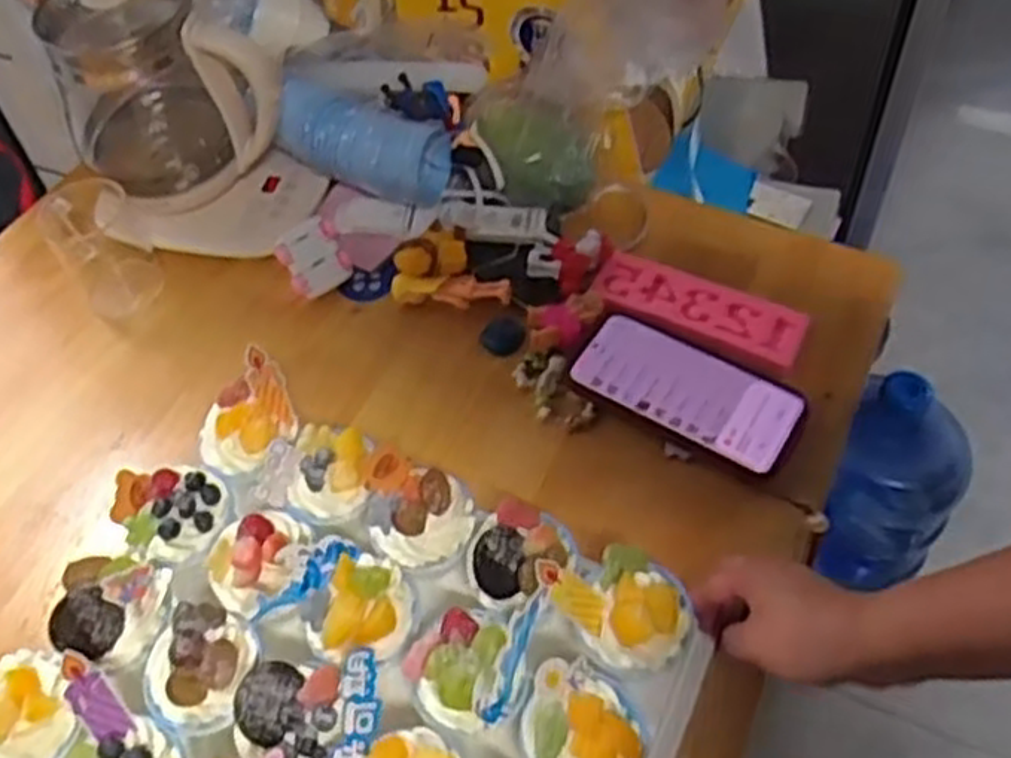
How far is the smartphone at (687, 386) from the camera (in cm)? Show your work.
Edges: (581, 349), (793, 443)
Real size parallel to the image plane ≈ 17.0 cm
Apparent size = √((793 − 581)² + (443 − 349)²) = 232 px
Focal length ≈ 970 px
Depth = focal length × real size / apparent size = 970 × 17.0 / 232 = 71.1 cm
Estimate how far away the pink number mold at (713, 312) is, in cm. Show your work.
Edges: (600, 268), (801, 348)
Real size parallel to the image plane ≈ 17.1 cm
Apparent size = √((801 − 600)² + (348 − 268)²) = 216 px
Depth = focal length × real size / apparent size = 970 × 17.1 / 216 = 76.8 cm
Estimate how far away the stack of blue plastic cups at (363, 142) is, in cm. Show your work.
Edges: (280, 113), (452, 175)
Real size parallel to the image plane ≈ 16.1 cm
Apparent size = √((452 − 280)² + (175 − 113)²) = 183 px
Depth = focal length × real size / apparent size = 970 × 16.1 / 183 = 85.3 cm
